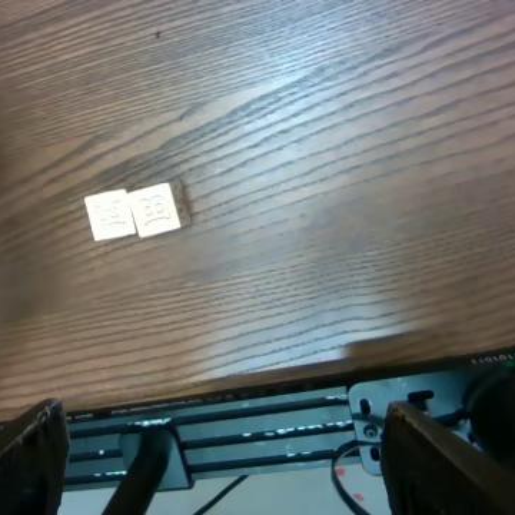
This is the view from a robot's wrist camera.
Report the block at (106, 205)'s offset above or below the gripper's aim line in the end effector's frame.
Move 26 millimetres down.
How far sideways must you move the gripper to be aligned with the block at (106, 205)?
Best guess: 78 millimetres left.
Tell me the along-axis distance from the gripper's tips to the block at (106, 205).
Close to 221 millimetres.
